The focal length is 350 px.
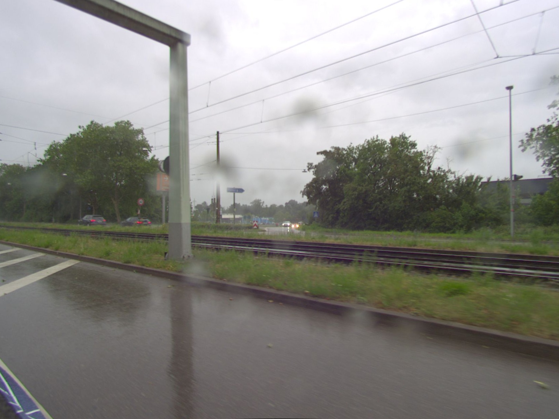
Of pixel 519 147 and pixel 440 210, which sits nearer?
pixel 519 147

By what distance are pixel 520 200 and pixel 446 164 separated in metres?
8.22

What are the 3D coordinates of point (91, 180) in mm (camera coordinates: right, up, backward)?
(-32254, 4909, -60001)

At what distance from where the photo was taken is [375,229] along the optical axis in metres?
40.9

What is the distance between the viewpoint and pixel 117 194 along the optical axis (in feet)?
217

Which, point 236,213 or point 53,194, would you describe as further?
point 53,194

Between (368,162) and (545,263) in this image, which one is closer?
(545,263)

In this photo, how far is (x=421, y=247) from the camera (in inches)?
521

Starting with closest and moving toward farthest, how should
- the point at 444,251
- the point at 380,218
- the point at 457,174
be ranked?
the point at 444,251 → the point at 457,174 → the point at 380,218

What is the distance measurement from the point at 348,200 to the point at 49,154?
6921 centimetres

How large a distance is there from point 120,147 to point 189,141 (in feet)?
201

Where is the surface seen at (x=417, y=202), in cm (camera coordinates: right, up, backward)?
(1546, 78, -3884)

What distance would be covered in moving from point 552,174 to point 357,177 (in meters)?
21.2

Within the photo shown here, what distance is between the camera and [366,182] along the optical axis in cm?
4806

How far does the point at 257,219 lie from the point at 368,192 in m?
13.0

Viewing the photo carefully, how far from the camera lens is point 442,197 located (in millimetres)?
35640

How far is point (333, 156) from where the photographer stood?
5153 centimetres

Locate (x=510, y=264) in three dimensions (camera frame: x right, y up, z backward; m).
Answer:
(6.76, -1.56, -10.17)

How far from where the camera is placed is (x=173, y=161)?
364 inches

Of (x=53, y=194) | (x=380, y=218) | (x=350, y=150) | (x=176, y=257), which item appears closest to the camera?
(x=176, y=257)

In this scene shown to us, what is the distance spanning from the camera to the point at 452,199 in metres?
35.8

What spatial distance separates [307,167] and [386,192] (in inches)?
550

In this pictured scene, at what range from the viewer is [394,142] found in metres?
43.6
